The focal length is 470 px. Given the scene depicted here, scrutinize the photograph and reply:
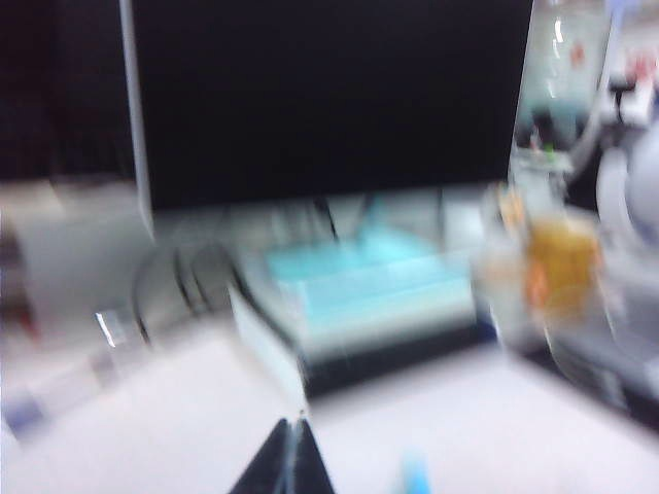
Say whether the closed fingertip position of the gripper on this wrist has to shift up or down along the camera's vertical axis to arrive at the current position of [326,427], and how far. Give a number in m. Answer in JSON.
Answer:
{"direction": "down", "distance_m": 0.140}

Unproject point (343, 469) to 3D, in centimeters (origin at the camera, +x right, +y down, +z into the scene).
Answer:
(0.5, 19.4, 41.1)

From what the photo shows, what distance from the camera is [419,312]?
592 millimetres

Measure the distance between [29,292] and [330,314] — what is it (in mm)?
381

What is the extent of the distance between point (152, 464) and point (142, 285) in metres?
0.26

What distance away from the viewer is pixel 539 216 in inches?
29.41

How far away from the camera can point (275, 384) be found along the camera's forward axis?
52.8 cm

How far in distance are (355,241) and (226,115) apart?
298mm

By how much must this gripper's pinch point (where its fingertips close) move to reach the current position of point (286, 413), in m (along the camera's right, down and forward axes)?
(-0.044, 0.131, 0.386)

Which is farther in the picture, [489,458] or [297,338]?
[297,338]

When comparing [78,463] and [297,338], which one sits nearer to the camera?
[78,463]

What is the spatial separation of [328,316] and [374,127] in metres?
0.23

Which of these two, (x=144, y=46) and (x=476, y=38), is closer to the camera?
(x=144, y=46)

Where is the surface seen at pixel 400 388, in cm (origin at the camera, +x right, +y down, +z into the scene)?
(7.0, 15.8, 52.8)

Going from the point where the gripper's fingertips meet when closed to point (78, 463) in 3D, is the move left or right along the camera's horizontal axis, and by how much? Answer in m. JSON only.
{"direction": "left", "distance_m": 0.217}

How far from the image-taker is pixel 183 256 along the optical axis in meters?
0.62

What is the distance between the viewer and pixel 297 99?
0.50 m

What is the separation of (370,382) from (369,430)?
71 mm

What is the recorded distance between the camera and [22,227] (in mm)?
577

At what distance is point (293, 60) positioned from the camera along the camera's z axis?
488 millimetres

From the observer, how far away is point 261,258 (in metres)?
0.62

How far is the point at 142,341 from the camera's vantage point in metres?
0.60

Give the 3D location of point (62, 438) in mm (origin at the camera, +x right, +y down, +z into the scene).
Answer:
(-257, 178, 436)

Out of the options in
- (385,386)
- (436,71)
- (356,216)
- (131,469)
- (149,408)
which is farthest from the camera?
(356,216)

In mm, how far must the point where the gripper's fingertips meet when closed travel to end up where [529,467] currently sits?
405

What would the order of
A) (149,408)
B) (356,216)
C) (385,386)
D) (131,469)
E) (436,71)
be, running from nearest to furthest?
(131,469) → (149,408) → (385,386) → (436,71) → (356,216)

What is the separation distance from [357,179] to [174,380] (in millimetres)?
317
